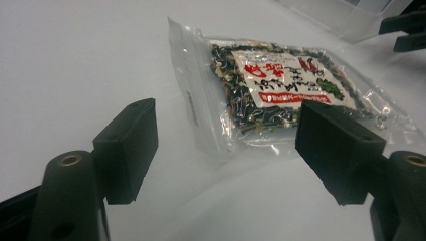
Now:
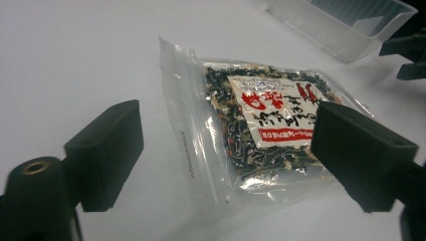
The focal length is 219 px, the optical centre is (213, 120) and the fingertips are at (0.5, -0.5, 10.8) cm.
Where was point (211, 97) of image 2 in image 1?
[215, 68]
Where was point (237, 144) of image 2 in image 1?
[239, 104]
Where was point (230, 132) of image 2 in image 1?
[232, 95]
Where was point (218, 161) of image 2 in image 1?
[221, 117]
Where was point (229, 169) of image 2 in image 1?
[231, 125]
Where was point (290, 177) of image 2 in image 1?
[288, 133]
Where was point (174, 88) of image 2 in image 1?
[181, 60]
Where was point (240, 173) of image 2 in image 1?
[241, 127]
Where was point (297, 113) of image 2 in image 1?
[297, 81]
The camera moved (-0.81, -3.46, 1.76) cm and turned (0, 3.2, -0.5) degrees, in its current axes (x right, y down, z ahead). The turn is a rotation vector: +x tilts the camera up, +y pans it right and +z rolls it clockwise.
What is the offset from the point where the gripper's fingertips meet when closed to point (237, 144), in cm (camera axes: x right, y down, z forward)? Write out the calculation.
Same point in image 1: (239, 104)
Lens distortion: small
Without the rotation = (239, 104) rotated by (0, -3.2, 0.5) degrees = (227, 104)
Parallax in y = 104 - 144 = -40 px
Pixels from centre = 104 - 120 = -16 px
Depth = (focal length × move down - pixels from centre × move ahead) / parallax = (219 × (-3.46) - (-16) × 1.76) / (-40) = (-757.74 - (-28.16)) / (-40) = -729.58 / (-40) = 18.2 cm
Right of the camera = (x - centre x) × depth / focal length = (237 - 213) × 18.2 / 219 = 2.0 cm
Down from the camera = (y - centre y) × depth / focal length = (144 - 120) × 18.2 / 219 = 2.0 cm
Offset = (right, down, depth) - fingertips = (2.0, 2.0, 18.2) - (0.5, -0.5, 10.8) = (1.5, 2.5, 7.4) cm
Between the fingers? no
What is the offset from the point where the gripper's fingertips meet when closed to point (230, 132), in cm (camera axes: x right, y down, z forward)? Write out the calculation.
Same point in image 1: (232, 95)
Lens distortion: small
Without the rotation = (232, 95) rotated by (0, -3.2, 0.5) degrees = (220, 95)
Parallax in y = 95 - 132 = -37 px
Pixels from centre = 95 - 120 = -25 px
Depth = (focal length × move down - pixels from centre × move ahead) / parallax = (219 × (-3.46) - (-25) × 1.76) / (-37) = (-757.74 - (-44)) / (-37) = -713.74 / (-37) = 19.3 cm
Right of the camera = (x - centre x) × depth / focal length = (230 - 213) × 19.3 / 219 = 1.5 cm
Down from the camera = (y - centre y) × depth / focal length = (132 - 120) × 19.3 / 219 = 1.1 cm
Offset = (right, down, depth) - fingertips = (1.5, 1.1, 19.3) - (0.5, -0.5, 10.8) = (1.0, 1.6, 8.5) cm
Between the fingers? no
